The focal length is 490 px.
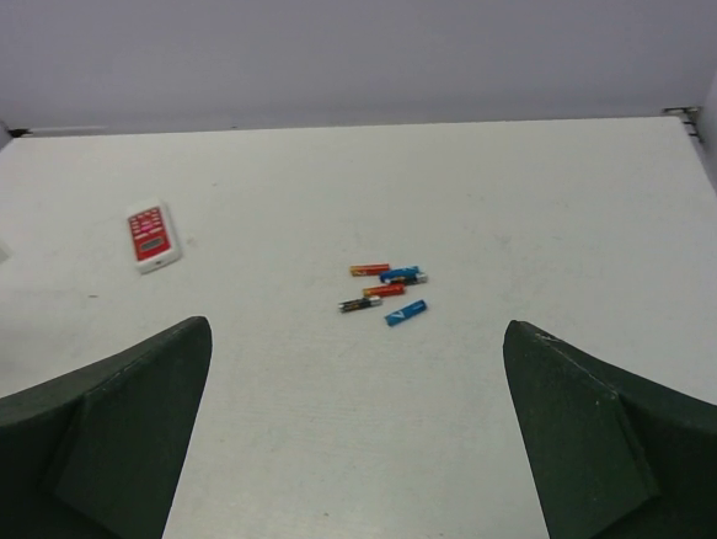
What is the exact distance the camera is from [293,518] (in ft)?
1.21

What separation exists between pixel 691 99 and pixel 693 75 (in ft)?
0.11

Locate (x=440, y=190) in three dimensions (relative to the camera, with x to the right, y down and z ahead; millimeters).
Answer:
(103, -99, 602)

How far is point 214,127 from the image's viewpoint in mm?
817

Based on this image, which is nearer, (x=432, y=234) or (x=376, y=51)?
(x=432, y=234)

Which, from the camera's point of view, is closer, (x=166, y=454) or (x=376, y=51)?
(x=166, y=454)

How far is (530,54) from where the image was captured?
0.63 m

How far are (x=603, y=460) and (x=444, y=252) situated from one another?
17.67 inches

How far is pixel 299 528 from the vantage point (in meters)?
0.36

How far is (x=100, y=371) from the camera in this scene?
99 mm

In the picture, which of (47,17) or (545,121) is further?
(47,17)

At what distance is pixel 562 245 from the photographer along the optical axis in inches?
20.09

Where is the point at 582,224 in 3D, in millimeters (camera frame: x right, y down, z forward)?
(246, -49, 526)

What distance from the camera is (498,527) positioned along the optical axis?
13.47 inches

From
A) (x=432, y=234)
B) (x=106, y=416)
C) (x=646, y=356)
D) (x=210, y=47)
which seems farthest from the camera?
(x=210, y=47)

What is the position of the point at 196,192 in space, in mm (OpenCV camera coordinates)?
(-226, -107, 677)

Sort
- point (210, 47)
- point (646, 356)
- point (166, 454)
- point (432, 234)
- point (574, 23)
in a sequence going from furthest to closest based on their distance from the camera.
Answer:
1. point (210, 47)
2. point (574, 23)
3. point (432, 234)
4. point (646, 356)
5. point (166, 454)

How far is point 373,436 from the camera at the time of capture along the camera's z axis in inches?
15.89

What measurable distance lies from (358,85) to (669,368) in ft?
1.77

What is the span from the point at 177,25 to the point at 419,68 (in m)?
0.35

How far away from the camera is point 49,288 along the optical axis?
1.938ft

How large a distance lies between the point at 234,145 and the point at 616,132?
21.37 inches

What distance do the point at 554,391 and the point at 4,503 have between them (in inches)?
4.04
